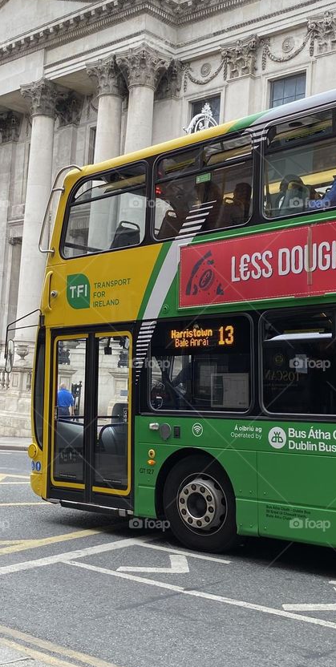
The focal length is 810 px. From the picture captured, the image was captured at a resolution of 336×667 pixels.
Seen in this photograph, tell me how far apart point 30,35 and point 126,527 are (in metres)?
27.8

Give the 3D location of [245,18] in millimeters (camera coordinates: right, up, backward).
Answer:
(2681, 10846, -27812)

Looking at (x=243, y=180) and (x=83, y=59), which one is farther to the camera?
(x=83, y=59)

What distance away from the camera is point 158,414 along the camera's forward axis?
28.8 ft

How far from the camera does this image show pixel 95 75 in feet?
102

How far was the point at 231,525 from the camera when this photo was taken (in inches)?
321

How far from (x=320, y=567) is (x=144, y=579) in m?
1.84

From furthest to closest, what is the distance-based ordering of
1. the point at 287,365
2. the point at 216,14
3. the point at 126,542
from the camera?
the point at 216,14 → the point at 126,542 → the point at 287,365

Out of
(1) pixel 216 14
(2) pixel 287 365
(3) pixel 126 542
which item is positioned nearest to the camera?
(2) pixel 287 365

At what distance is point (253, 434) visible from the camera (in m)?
7.84

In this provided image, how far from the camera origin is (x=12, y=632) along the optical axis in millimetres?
5449

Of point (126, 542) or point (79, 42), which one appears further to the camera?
point (79, 42)

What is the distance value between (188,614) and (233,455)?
2.20m

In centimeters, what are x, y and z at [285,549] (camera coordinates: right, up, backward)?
(127, -233, -883)

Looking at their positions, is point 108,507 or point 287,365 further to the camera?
point 108,507

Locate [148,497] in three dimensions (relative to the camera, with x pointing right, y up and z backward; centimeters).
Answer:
(-21, -177, -884)

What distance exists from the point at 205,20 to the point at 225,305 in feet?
78.1

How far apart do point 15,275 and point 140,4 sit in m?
14.1

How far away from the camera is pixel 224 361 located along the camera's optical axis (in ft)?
26.7

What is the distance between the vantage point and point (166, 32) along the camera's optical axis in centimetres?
2990

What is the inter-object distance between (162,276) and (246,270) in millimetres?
1149

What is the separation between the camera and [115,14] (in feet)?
98.7

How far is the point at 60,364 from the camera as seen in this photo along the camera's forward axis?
10026mm
